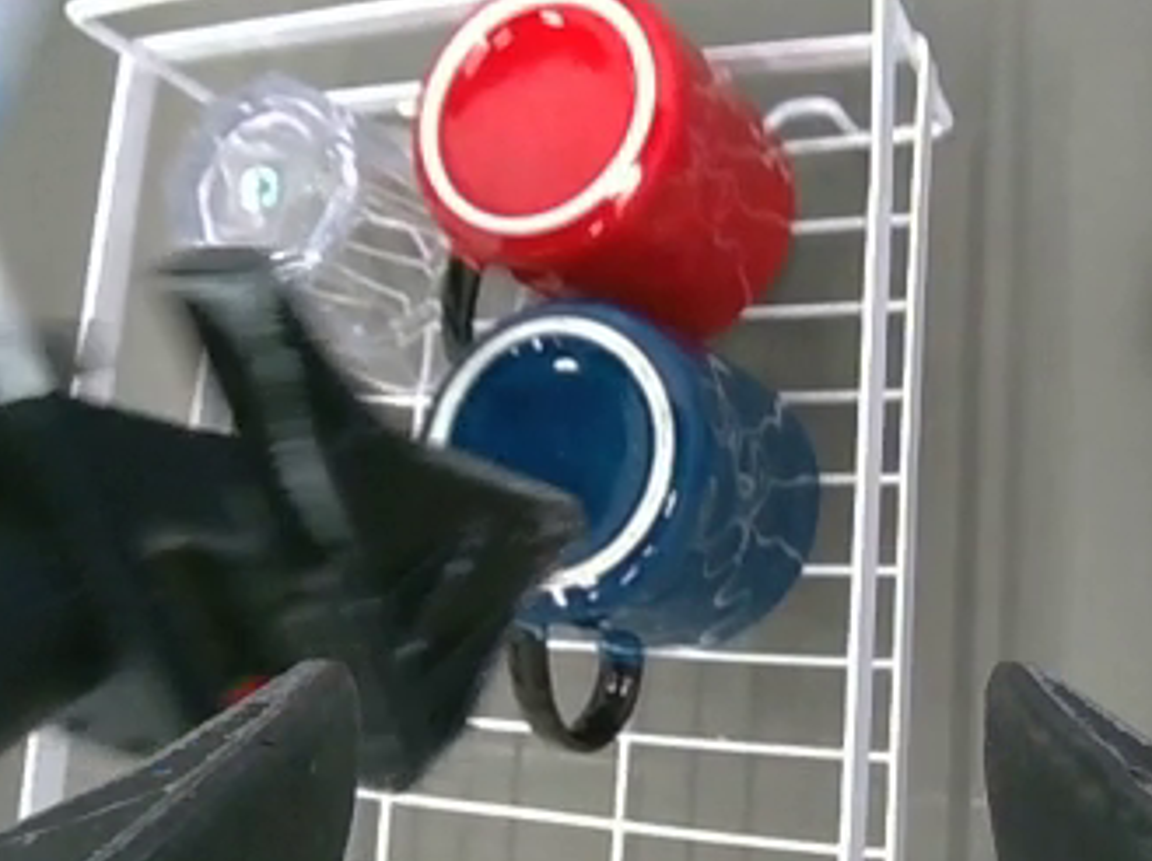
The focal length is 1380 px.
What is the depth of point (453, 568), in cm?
27.3
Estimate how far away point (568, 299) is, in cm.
35.2
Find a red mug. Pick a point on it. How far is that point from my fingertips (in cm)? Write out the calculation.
Where the fingertips would meet: at (669, 691), depth ≈ 14.9 cm
Red mug: at (590, 162), depth ≈ 35.4 cm
Forward = object depth - fingertip depth = 35.4 - 14.9 = 20.5 cm
Right of the fingertips ≈ -2.6 cm
Down from the fingertips ≈ -10.8 cm
Total distance = sqrt(forward^2 + right^2 + down^2) = sqrt(20.5^2 + (-2.6)^2 + (-10.8)^2) = 23.3 cm
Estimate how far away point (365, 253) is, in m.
0.395
